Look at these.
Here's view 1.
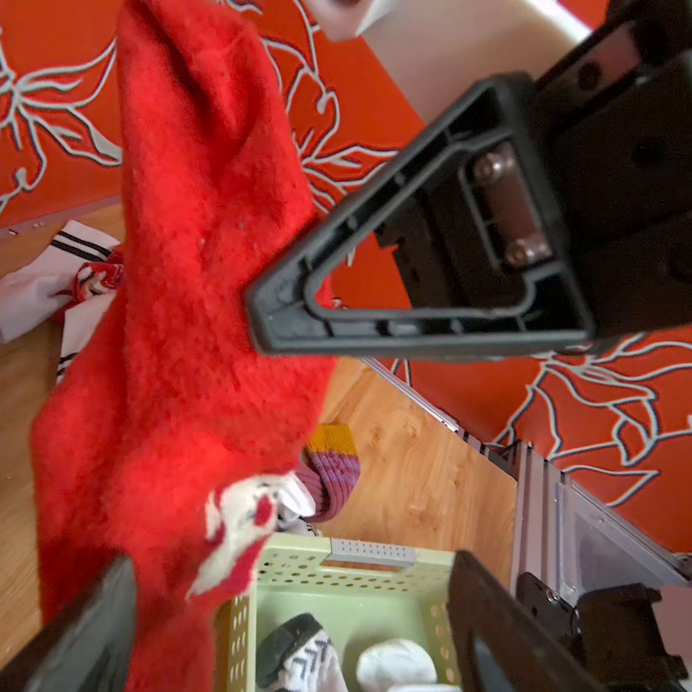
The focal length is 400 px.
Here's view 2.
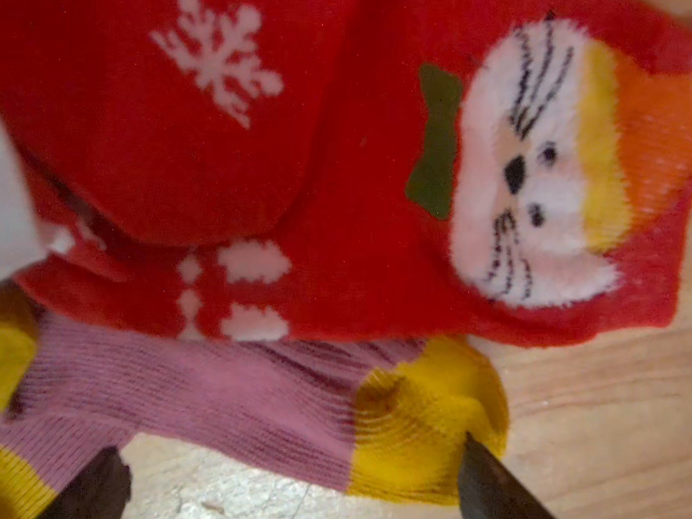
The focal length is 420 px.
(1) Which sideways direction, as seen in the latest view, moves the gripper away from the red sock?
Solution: Left
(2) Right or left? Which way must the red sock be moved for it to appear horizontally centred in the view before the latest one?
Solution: Right
